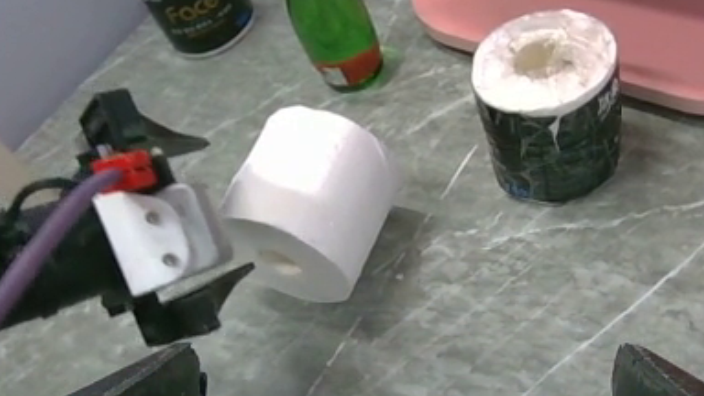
The axial distance from the jaws to the roll seen at column 312, row 193 is 274 millimeters.
The horizontal offset in the image from the tool tip to the roll seen at column 312, row 193 is 77 millimeters to the left.
